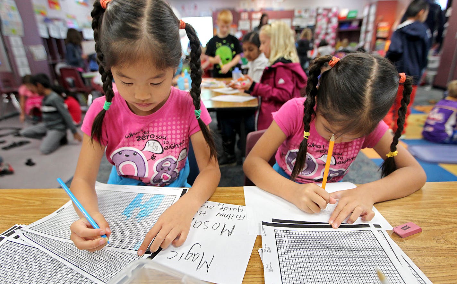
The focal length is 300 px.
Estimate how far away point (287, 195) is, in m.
0.572
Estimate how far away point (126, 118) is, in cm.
67.4
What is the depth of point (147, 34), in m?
0.540
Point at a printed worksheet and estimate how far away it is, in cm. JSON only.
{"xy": [118, 213], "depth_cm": 53.9}
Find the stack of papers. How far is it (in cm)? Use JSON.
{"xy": [324, 244], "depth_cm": 45.7}
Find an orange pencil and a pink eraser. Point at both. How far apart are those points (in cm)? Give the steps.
Orange pencil: pixel (328, 160), depth ≈ 54.8 cm
Pink eraser: pixel (407, 229), depth ≈ 48.8 cm
Difference across the image ≈ 15.6 cm
Depth difference = 54.8 − 48.8 = 6.0 cm
Total distance = √(difference across the image² + depth difference²) = √(15.6² + 6.0²) = 16.7 cm
